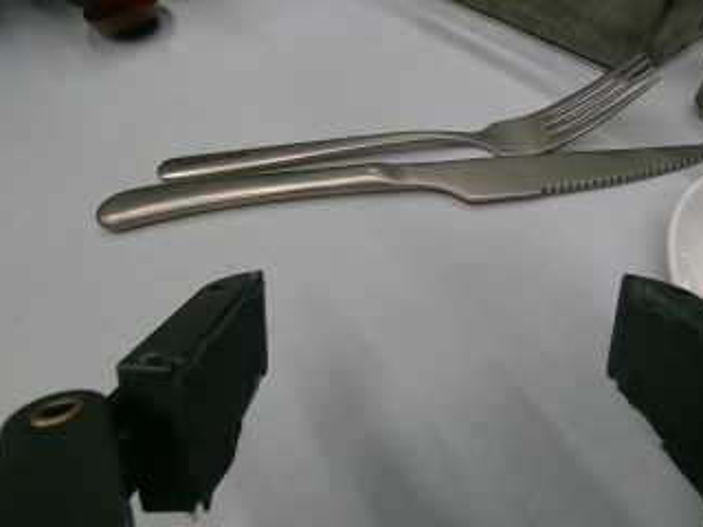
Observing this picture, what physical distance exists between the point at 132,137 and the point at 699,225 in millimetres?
223

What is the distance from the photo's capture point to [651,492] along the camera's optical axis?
0.101 meters

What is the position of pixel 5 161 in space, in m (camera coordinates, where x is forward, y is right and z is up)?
(0.225, -0.154, 0.046)

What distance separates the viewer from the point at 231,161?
196mm

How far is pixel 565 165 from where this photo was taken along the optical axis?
0.535 feet

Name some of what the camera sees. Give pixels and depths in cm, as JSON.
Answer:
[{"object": "fork", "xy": [409, 137], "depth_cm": 18.5}]

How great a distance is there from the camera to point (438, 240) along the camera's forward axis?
0.513ft

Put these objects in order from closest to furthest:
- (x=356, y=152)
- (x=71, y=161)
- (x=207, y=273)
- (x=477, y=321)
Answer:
(x=477, y=321) → (x=207, y=273) → (x=356, y=152) → (x=71, y=161)

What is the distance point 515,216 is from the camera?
6.20 inches

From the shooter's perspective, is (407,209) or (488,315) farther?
(407,209)

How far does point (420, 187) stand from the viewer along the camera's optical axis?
170 millimetres

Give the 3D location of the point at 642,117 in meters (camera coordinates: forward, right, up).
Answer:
(0.177, 0.114, 0.057)

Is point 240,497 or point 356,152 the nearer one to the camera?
point 240,497

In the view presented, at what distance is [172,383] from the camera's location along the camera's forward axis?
0.205 ft

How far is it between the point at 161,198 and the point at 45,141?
9.0 cm

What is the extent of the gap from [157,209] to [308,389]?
0.096 m

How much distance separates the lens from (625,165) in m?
0.159

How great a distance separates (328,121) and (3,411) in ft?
0.495
